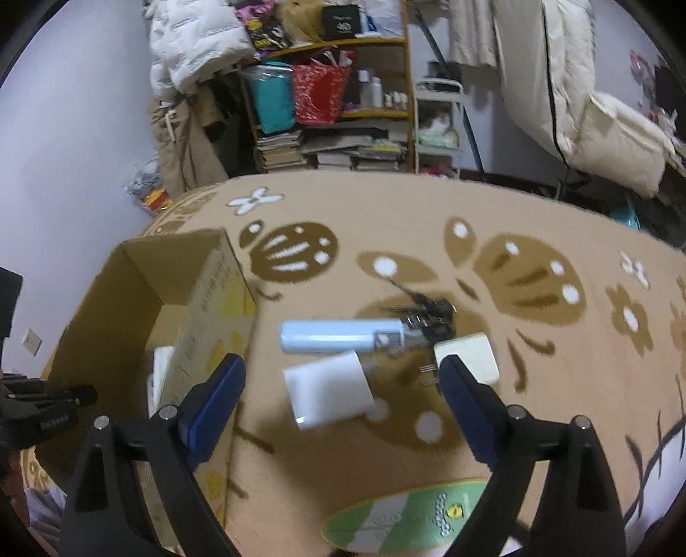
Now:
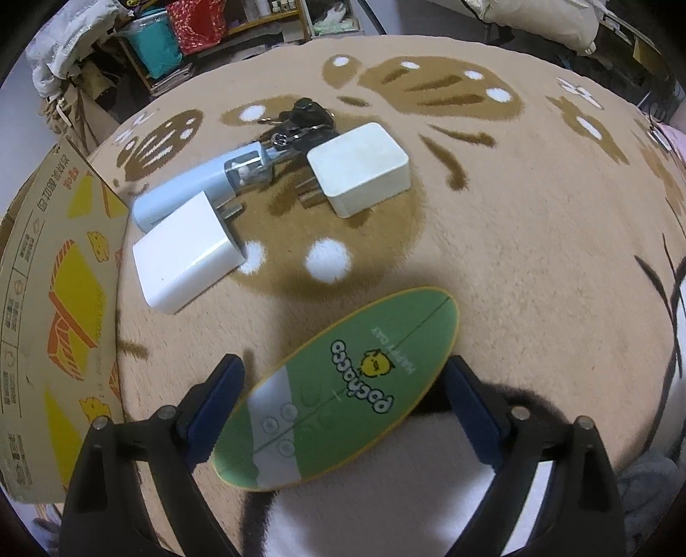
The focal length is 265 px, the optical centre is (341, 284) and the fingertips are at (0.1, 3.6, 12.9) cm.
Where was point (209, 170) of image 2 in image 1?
[358, 330]
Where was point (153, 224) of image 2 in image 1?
[300, 354]
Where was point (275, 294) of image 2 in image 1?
[388, 439]
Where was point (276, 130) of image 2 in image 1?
[410, 308]
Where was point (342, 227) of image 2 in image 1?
[443, 406]
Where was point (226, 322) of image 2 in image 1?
[350, 450]
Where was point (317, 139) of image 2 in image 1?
[441, 332]
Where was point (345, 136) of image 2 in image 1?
[464, 342]
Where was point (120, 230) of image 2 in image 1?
[249, 328]
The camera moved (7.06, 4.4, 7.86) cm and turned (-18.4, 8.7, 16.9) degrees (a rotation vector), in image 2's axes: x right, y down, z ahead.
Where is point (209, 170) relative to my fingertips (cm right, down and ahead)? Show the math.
Same point in image 1: (358, 330)
Lens distortion: too large to triangulate
Depth: about 15.1 cm
Right of the camera: about -8.9 cm
Down from the camera: about -7.7 cm
Offset = (right, down, depth) - fingertips = (-8.9, -7.7, 15.1) - (0.1, 3.6, 12.9) = (-9.0, -11.3, 2.2) cm
Between the fingers? no
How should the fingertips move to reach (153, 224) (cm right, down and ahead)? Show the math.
Same point in image 1: (300, 354)
Lens distortion: too large to triangulate
Depth: about 15.7 cm
Right of the camera: about -13.9 cm
Down from the camera: about -4.5 cm
Offset = (right, down, depth) - fingertips = (-13.9, -4.5, 15.7) - (0.1, 3.6, 12.9) = (-14.0, -8.1, 2.8) cm
Between the fingers? no
